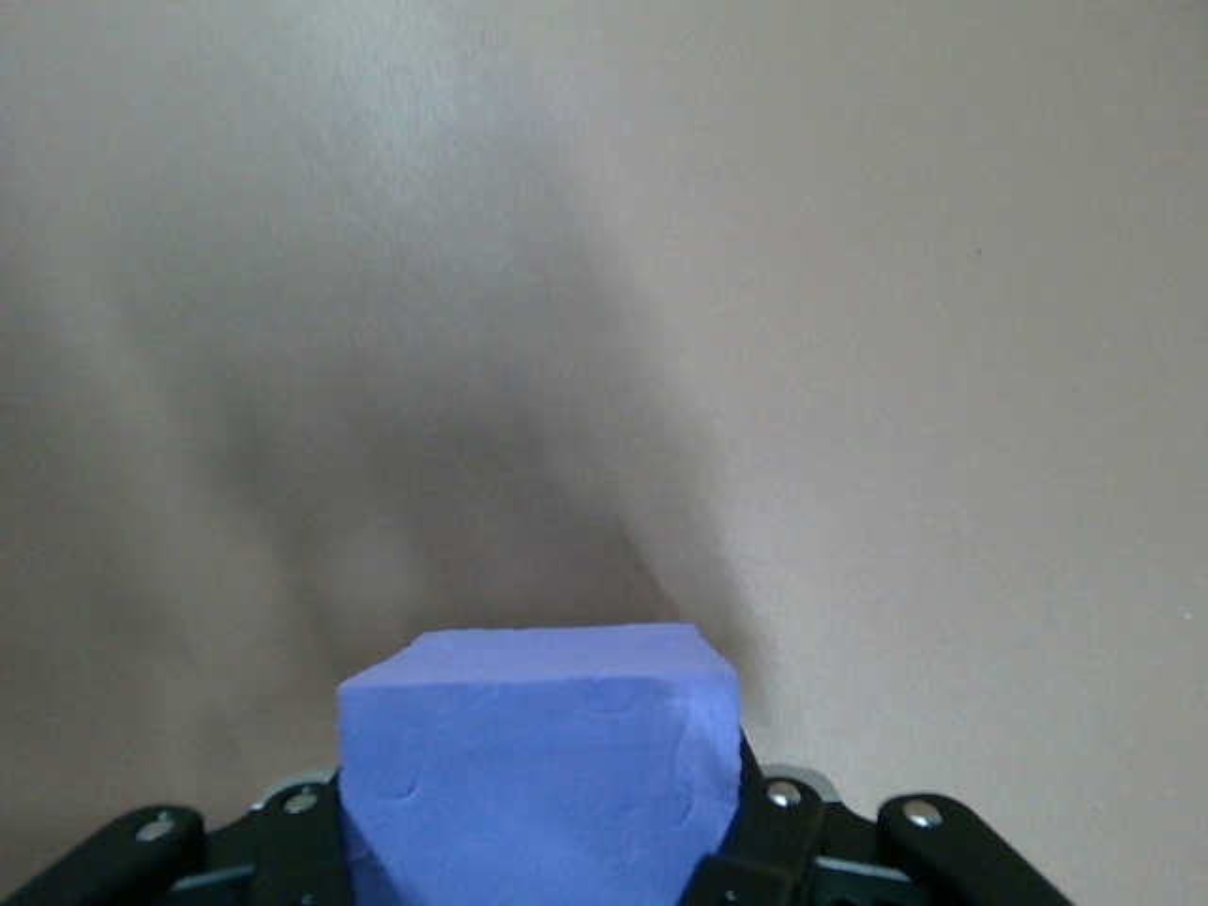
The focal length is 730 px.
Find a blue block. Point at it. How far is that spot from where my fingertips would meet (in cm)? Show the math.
Where the fingertips would meet: at (560, 722), depth: about 16.4 cm
Blue block: at (525, 765), depth: about 10.4 cm
Ahead = object depth - fingertip depth = 10.4 - 16.4 = -6.0 cm
Right of the fingertips: about -0.1 cm
Down from the fingertips: about -1.5 cm
Distance = sqrt(ahead^2 + right^2 + down^2) = sqrt((-6.0)^2 + (-0.1)^2 + (-1.5)^2) = 6.2 cm
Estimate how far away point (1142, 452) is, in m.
0.191
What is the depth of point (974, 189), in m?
0.196
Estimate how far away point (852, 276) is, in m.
0.192
